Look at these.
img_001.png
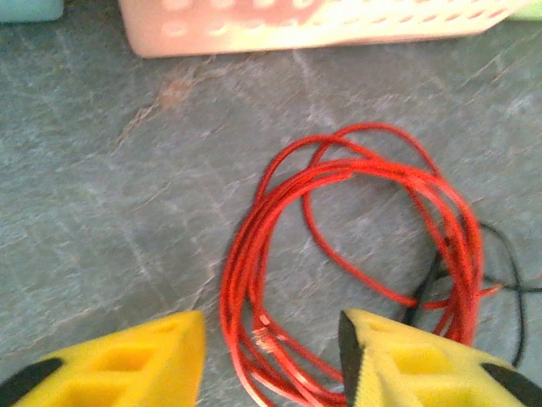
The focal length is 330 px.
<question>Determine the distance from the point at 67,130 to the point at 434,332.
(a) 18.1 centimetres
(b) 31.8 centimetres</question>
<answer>(a) 18.1 centimetres</answer>
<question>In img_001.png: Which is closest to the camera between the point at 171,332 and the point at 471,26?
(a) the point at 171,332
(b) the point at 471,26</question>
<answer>(a) the point at 171,332</answer>
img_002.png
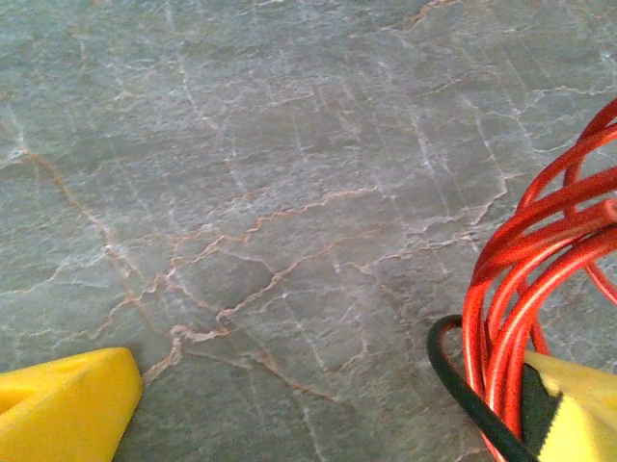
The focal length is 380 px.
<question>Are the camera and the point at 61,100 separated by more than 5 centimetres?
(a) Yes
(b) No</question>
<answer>(a) Yes</answer>
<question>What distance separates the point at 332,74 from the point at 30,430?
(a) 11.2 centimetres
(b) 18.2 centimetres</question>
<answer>(a) 11.2 centimetres</answer>
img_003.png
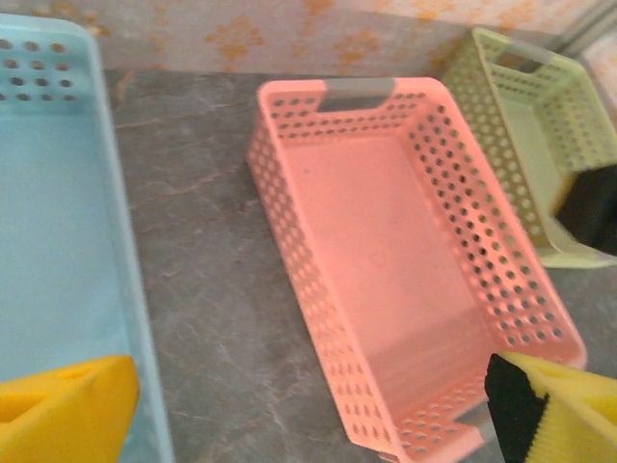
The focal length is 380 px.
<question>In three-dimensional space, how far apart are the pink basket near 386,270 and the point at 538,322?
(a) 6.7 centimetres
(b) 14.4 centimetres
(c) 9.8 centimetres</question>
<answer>(b) 14.4 centimetres</answer>
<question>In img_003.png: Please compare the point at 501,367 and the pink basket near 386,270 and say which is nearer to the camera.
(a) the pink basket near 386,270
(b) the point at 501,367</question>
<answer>(b) the point at 501,367</answer>
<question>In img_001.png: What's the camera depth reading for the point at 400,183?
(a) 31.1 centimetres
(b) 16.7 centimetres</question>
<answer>(b) 16.7 centimetres</answer>
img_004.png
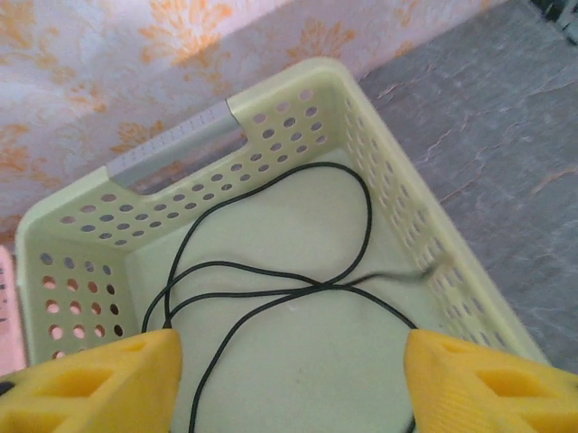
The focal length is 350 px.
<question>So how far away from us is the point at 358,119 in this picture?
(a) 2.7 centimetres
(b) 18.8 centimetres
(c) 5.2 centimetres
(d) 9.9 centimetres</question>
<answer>(b) 18.8 centimetres</answer>
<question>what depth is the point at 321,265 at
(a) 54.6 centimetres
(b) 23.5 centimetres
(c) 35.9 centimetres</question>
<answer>(b) 23.5 centimetres</answer>
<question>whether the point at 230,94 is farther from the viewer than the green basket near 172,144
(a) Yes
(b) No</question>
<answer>(a) Yes</answer>
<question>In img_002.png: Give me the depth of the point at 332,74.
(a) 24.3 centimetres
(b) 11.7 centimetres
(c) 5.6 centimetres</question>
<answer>(b) 11.7 centimetres</answer>
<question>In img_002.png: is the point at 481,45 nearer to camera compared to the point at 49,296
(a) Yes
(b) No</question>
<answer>(b) No</answer>
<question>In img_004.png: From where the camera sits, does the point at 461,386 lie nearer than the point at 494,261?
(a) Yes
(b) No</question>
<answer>(a) Yes</answer>
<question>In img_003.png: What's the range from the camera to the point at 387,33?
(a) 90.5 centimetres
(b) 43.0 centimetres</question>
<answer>(b) 43.0 centimetres</answer>
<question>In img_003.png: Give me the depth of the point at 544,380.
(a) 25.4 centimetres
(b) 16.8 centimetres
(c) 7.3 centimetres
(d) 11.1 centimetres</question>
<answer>(c) 7.3 centimetres</answer>
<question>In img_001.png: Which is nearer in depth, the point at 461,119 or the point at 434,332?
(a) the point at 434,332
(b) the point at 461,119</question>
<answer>(a) the point at 434,332</answer>
